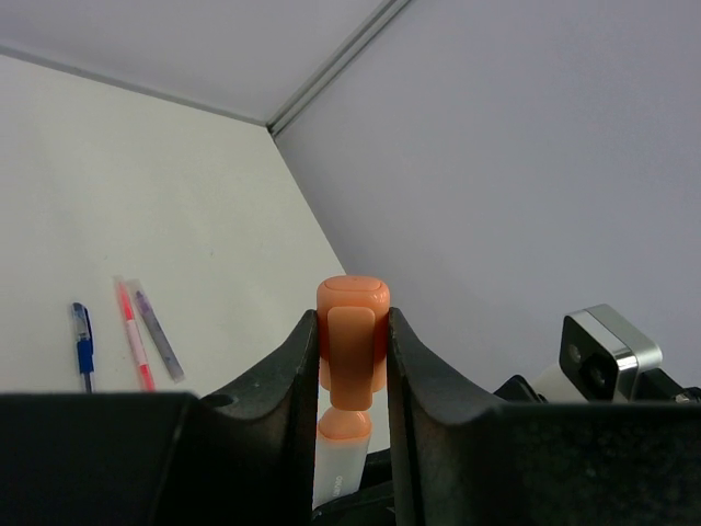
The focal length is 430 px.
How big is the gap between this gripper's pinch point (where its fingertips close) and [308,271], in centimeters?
57.2

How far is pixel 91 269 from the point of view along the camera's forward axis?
0.430m

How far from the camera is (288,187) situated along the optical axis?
81.2 centimetres

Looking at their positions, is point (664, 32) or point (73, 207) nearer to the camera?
point (73, 207)

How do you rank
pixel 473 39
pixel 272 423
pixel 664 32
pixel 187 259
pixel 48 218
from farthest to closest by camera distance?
pixel 473 39 > pixel 664 32 > pixel 187 259 > pixel 48 218 > pixel 272 423

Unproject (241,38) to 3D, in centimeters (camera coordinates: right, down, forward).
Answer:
(-18.5, -36.2, 68.3)

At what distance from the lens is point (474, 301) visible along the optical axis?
0.766 m

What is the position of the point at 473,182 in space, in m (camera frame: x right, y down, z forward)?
(0.204, -0.143, 0.747)

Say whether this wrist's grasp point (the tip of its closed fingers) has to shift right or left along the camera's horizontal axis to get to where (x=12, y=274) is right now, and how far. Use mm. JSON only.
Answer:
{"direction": "left", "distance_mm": 301}

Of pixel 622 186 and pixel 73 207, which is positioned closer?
pixel 73 207

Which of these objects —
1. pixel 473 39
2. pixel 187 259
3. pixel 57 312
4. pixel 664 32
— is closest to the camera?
pixel 57 312

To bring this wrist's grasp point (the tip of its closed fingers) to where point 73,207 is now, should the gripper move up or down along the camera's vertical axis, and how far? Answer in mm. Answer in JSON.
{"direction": "up", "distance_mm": 79}

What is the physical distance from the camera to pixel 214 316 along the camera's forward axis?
51.8cm

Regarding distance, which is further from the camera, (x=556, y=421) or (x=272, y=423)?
(x=272, y=423)

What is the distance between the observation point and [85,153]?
49.9 centimetres

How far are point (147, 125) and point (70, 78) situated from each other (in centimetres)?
10.1

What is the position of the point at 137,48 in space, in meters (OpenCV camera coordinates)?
(-0.310, -0.305, 0.600)

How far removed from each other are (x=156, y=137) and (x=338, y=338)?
22.92 inches

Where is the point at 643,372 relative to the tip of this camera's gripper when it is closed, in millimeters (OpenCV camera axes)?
(130, 29, 40)

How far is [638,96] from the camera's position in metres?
0.619

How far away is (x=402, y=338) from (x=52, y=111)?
1.851 ft

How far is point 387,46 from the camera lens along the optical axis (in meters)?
0.801

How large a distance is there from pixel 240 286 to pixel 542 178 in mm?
502

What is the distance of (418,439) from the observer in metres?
0.063

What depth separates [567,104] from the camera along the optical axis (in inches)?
26.17

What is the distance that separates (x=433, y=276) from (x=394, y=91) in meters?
0.354

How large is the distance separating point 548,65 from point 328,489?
27.97 inches
